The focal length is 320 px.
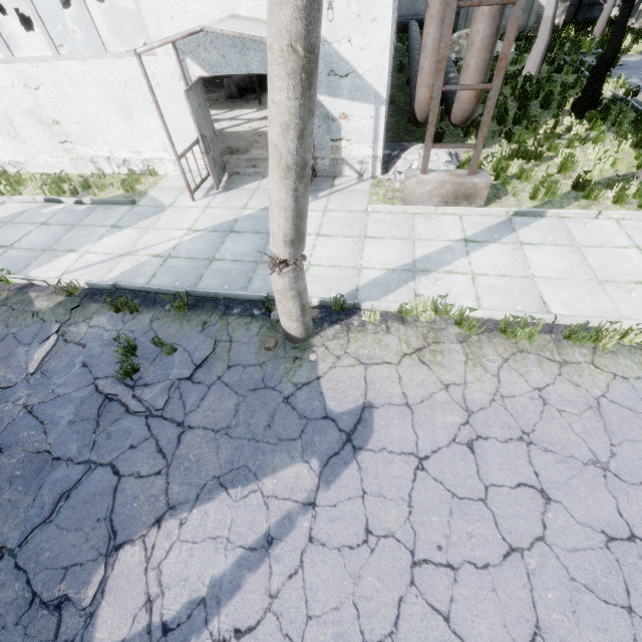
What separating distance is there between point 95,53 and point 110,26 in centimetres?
764

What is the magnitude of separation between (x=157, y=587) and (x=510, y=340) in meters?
5.18

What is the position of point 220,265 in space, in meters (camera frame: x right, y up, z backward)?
(-2.01, 1.11, -6.40)

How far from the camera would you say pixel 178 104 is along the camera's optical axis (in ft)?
26.3

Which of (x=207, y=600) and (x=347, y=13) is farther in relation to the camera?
(x=347, y=13)

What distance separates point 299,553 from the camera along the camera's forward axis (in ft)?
10.5

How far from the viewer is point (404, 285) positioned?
5660 mm

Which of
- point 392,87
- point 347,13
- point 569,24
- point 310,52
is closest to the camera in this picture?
point 310,52

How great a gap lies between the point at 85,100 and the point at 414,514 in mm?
11605

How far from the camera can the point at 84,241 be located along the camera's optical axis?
7.34 m

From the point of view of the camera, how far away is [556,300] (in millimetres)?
5102

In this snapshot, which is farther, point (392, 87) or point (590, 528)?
point (392, 87)

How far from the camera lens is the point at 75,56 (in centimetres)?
765

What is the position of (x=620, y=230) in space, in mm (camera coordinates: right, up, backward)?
(5863, 1778, -6285)

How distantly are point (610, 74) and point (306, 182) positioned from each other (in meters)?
16.3

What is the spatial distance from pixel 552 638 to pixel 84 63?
41.6ft

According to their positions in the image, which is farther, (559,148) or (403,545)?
(559,148)

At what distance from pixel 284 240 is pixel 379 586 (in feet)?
11.6

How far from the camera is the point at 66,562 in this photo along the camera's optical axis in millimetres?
3242

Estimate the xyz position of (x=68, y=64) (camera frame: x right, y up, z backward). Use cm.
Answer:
(-611, 620, -777)

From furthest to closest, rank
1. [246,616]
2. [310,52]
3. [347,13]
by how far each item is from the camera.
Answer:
[347,13]
[246,616]
[310,52]

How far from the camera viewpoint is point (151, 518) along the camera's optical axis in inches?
138

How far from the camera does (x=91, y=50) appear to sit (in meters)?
13.1
